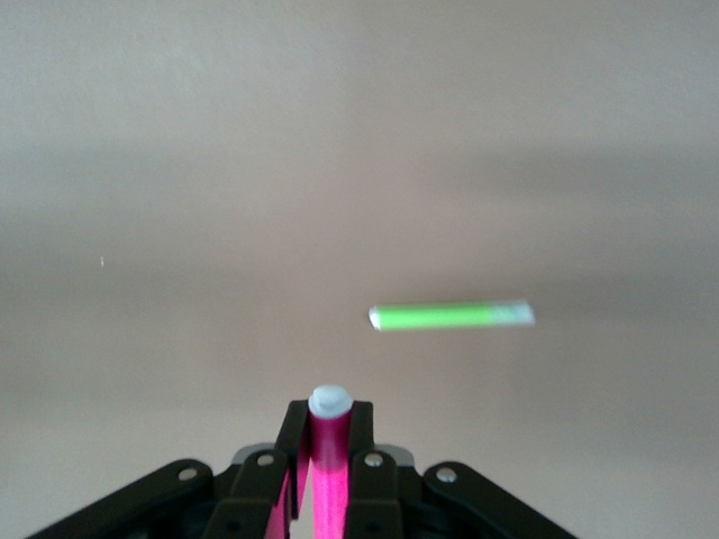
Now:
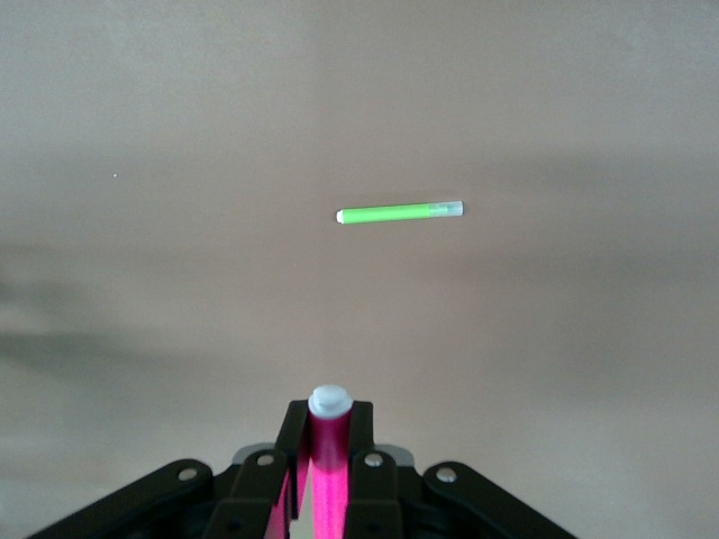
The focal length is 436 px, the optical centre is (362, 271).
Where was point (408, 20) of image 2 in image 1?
[471, 85]
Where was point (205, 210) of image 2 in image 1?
[208, 306]
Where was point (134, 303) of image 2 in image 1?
[123, 407]
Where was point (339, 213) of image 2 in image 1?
[373, 312]
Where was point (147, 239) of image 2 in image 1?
[139, 337]
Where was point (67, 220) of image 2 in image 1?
[46, 312]
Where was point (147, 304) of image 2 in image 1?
[139, 410]
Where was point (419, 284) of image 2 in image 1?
[471, 400]
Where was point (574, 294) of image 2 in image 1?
[670, 418]
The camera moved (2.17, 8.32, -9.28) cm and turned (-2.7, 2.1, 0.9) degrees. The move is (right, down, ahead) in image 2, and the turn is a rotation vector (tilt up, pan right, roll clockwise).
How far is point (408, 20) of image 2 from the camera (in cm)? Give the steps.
Same point in image 1: (471, 85)
Lens distortion: small
Without the rotation = (471, 85) rotated by (2.7, -2.1, -0.9) degrees = (453, 60)
Shift in x = 453 - 408 = 45 px
Pixels from centre = 453 - 362 = 91 px
Depth = (focal length × move right - pixels from centre × move ahead) / shift = (436 × 2.17 - 91 × (-9.28)) / 45 = (946.12 - (-844.48)) / 45 = 1790.6 / 45 = 39.8 cm
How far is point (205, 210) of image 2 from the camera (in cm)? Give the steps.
Same point in image 1: (208, 306)
Lens distortion: small
Without the rotation = (208, 306) rotated by (2.7, -2.1, -0.9) degrees = (191, 288)
Shift in y = 288 - 210 = 78 px
Pixels from centre = 288 - 271 = 17 px
Depth = (focal length × move down - pixels from centre × move ahead) / shift = (436 × 8.32 - 17 × (-9.28)) / 78 = (3627.52 - (-157.76)) / 78 = 3785.28 / 78 = 48.5 cm
